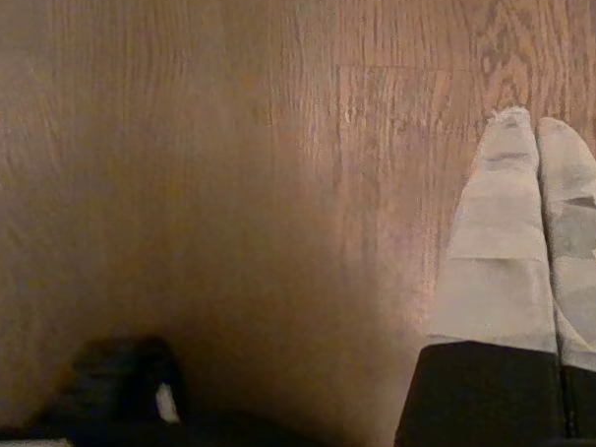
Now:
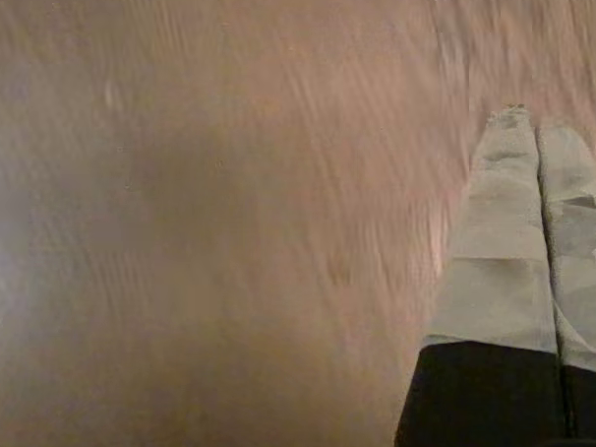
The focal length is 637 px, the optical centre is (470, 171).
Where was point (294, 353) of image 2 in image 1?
[298, 180]
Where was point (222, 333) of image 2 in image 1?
[243, 151]
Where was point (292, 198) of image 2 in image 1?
[339, 39]
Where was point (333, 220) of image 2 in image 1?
[365, 63]
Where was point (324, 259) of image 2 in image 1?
[348, 96]
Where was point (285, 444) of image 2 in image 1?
[261, 273]
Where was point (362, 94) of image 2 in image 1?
out of view
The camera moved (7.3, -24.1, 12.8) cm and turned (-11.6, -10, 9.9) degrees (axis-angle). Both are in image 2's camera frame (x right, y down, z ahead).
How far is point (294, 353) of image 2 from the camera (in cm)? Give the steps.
Same point in image 1: (298, 180)
Lens distortion: small
With the camera's turn undone = (298, 180) rotated by (11.6, 10, -9.9) degrees = (404, 71)
Disparity in y = 71 - 353 = -282 px
Pixels from centre = 71 - 171 = -100 px
Depth = (focal length * move down - pixels from centre * move ahead) / disparity = (637 * (-24.1) - (-100) * 12.8) / (-282) = (-15351.7 - (-1280)) / (-282) = -14071.7 / (-282) = 49.9 cm
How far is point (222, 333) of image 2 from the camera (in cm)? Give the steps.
Same point in image 1: (243, 151)
Lens distortion: small
With the camera's turn undone = (243, 151) rotated by (11.6, 10, -9.9) degrees = (348, 53)
Disparity in y = 53 - 333 = -280 px
Pixels from centre = 53 - 171 = -118 px
Depth = (focal length * move down - pixels from centre * move ahead) / disparity = (637 * (-24.1) - (-118) * 12.8) / (-280) = (-15351.7 - (-1510.4)) / (-280) = -13841.3 / (-280) = 49.4 cm
